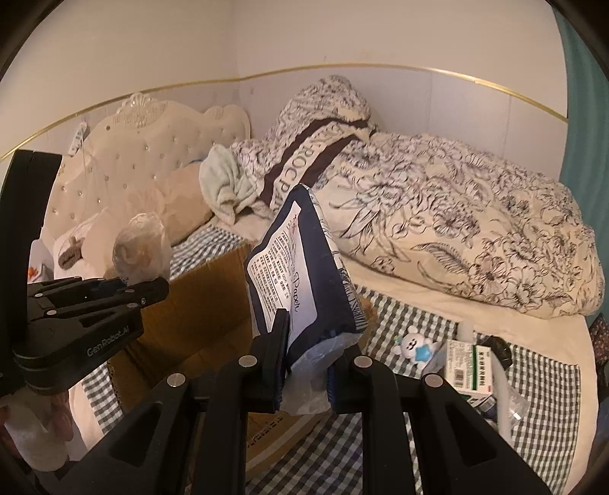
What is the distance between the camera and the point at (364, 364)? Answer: 75 millimeters
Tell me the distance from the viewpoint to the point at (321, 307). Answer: 81 millimeters
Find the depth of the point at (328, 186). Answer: 509 millimeters
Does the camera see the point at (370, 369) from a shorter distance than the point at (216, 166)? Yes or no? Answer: yes
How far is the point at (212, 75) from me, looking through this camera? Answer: 1201 millimeters
